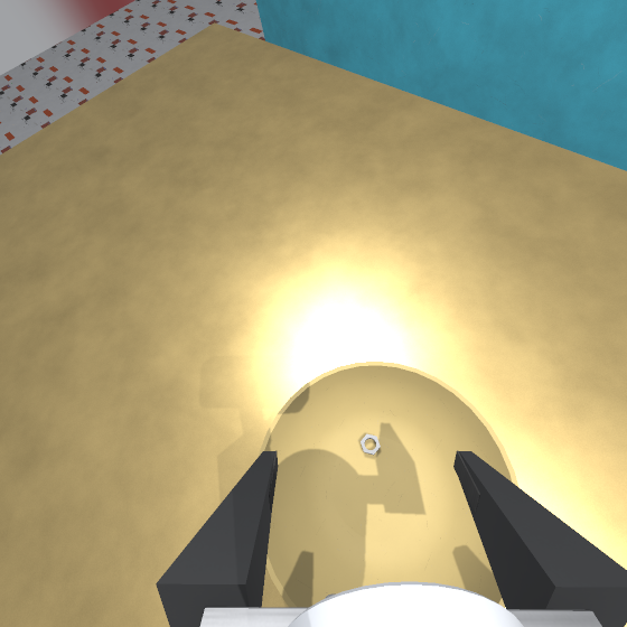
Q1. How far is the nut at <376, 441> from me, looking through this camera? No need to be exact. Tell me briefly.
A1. Approximately 9 inches.

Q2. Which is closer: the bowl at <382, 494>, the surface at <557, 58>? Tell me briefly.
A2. Closer: the bowl at <382, 494>

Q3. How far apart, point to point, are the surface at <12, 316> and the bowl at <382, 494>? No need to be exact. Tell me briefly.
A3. Close to 17 inches.

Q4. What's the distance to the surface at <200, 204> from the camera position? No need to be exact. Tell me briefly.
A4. Estimated at 16 inches.

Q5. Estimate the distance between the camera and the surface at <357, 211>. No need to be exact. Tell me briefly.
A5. The camera is 14 inches from the surface at <357, 211>.

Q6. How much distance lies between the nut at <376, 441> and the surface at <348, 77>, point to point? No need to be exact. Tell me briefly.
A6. I get 20 inches.

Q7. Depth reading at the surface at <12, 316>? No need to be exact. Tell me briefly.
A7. It's 14 inches away.

